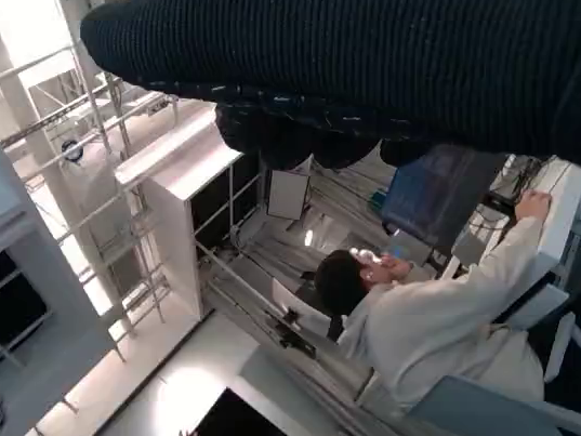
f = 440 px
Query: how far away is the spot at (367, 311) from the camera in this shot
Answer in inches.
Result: 46.8 inches
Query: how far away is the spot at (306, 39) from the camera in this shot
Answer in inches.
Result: 2.6 inches
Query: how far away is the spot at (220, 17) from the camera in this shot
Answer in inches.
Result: 2.8 inches
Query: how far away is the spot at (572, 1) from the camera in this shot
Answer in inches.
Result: 2.0 inches
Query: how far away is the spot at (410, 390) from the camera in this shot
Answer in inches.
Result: 43.6 inches
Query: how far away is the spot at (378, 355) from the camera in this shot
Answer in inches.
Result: 45.3 inches
